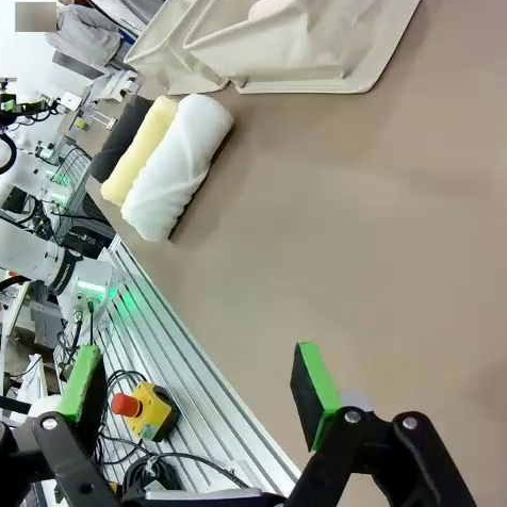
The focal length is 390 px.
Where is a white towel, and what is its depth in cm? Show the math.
Position in the image: (176, 170)
Edges: (139, 233), (214, 100)
Size in pixels = √((214 - 139)² + (233 - 100)²) = 153 px
Physical size ≈ 20.8 cm
Depth = focal length · physical size / size in pixels = 390 · 20.8 / 153 = 53.0 cm
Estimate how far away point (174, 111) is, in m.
0.624
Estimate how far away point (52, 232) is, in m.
1.930
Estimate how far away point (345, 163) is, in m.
0.352
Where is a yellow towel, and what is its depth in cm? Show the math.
Position in the image: (159, 117)
Edges: (108, 200), (170, 99)
Size in pixels = √((170 - 108)² + (200 - 99)²) = 119 px
Physical size ≈ 20.7 cm
Depth = focal length · physical size / size in pixels = 390 · 20.7 / 119 = 67.8 cm
